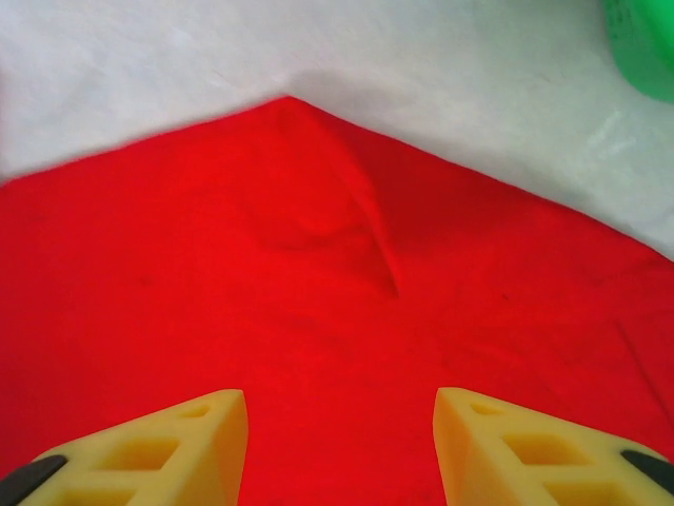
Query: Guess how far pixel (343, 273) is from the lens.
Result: 0.227 m
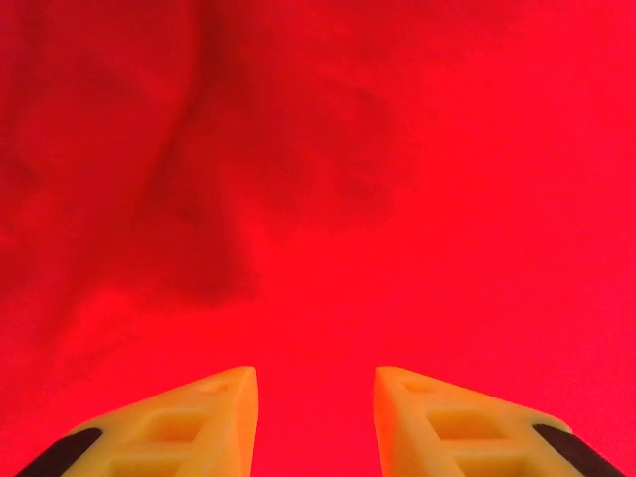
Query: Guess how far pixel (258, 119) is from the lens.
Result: 0.093 m
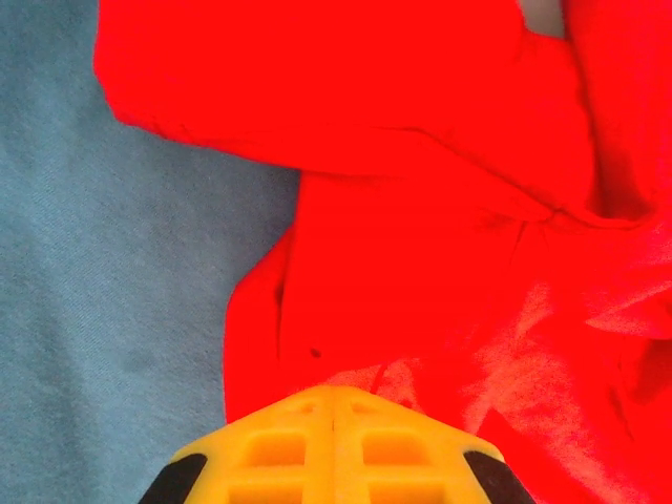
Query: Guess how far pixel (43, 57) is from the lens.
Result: 0.088 m
